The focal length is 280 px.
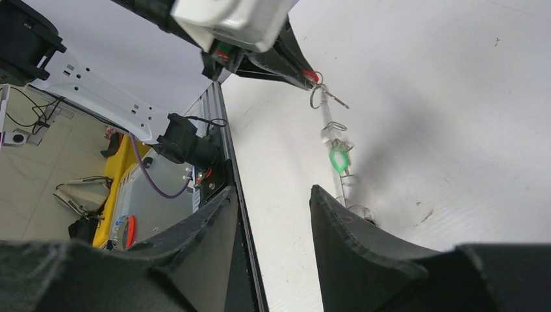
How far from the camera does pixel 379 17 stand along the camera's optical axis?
1.523 feet

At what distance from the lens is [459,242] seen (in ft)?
0.85

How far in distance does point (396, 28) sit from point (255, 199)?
0.35 meters

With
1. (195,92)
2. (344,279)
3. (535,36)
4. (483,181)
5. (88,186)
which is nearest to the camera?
(344,279)

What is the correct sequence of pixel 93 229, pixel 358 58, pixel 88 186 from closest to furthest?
pixel 358 58, pixel 93 229, pixel 88 186

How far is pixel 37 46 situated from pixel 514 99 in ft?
1.91

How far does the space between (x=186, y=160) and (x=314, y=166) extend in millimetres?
305

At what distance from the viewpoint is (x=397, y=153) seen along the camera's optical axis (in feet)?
1.11

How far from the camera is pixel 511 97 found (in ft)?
0.92

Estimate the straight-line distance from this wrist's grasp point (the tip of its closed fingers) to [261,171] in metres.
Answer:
0.36

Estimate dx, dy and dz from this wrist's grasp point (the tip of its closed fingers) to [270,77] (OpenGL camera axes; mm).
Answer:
(-4, 96, -120)

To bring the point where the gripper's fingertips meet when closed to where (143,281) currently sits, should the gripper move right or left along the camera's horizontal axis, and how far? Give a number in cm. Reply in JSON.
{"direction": "left", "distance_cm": 2.1}

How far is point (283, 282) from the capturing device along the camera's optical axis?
14.70 inches

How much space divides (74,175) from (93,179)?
0.861ft

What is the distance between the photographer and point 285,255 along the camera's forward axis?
0.39 metres

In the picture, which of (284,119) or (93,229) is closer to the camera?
(284,119)

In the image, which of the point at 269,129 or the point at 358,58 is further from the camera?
the point at 269,129

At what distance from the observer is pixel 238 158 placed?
22.77 inches

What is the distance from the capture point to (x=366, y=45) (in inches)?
17.96

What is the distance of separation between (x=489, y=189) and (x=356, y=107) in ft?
0.67

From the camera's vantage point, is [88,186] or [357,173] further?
[88,186]

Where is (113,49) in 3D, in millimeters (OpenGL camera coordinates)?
(-422, 284, -722)

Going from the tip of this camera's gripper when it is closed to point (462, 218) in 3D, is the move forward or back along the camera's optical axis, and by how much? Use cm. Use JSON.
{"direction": "forward", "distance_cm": 11.6}

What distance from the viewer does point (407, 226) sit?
0.971 feet

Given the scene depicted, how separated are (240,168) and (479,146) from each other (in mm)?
392

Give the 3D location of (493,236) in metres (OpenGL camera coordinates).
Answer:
(0.191, -0.068, -0.244)

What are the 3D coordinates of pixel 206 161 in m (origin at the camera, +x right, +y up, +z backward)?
(-0.153, -0.007, -0.615)
